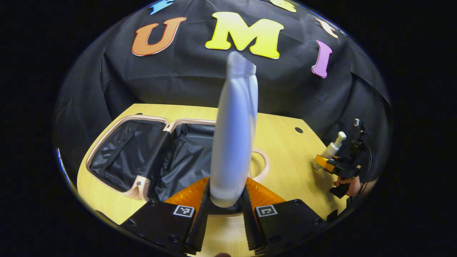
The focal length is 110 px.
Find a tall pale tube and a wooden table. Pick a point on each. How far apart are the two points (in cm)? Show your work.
Tall pale tube: pixel (234, 131), depth: about 8.0 cm
Wooden table: pixel (286, 156), depth: about 35.9 cm
Offset across the image: about 23.2 cm
Depth offset = 35.9 - 8.0 = 27.9 cm
Distance = sqrt(offset across the image^2 + depth offset^2) = sqrt(23.2^2 + 27.9^2) = 36.3 cm
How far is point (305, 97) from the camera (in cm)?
51.2
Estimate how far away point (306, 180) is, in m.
0.28
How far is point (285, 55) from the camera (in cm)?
36.4
